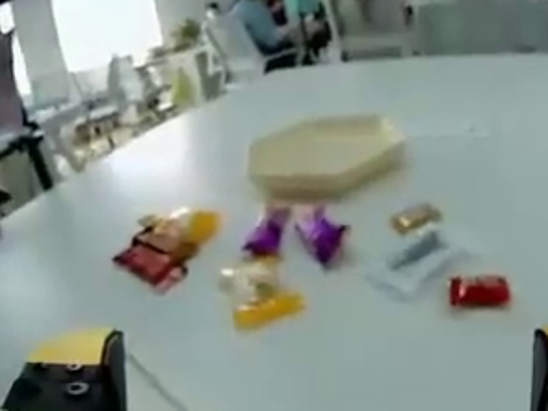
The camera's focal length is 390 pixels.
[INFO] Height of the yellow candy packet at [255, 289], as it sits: 20 mm
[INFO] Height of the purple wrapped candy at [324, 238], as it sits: 24 mm
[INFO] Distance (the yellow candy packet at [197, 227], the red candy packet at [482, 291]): 284 mm
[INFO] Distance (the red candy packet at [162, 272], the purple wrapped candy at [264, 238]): 101 mm
